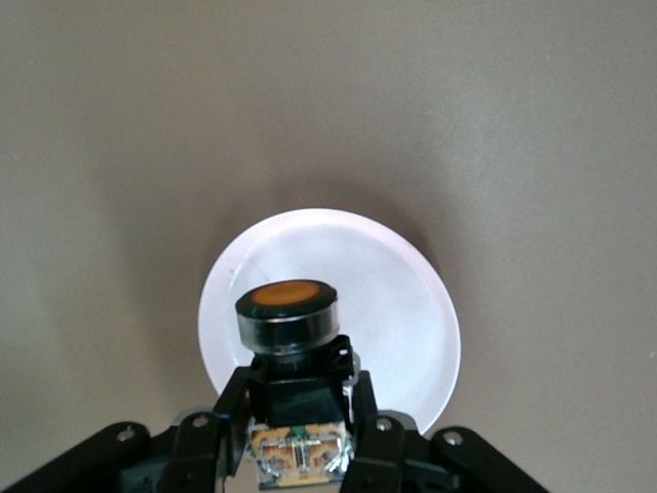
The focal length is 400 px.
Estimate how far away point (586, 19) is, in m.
0.223
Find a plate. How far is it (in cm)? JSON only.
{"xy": [411, 309], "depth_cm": 26.8}
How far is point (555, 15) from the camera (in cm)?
22.6
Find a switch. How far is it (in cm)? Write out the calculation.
Pixel: (288, 309)
Opposite edges: (249, 386), (343, 379)
Apparent size = √((343 - 249)² + (386 - 379)²) = 94 px
Actual size ≈ 3.2 cm
Depth = focal length · actual size / apparent size = 400 · 3.2 / 94 = 13.6 cm
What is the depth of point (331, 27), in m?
0.255
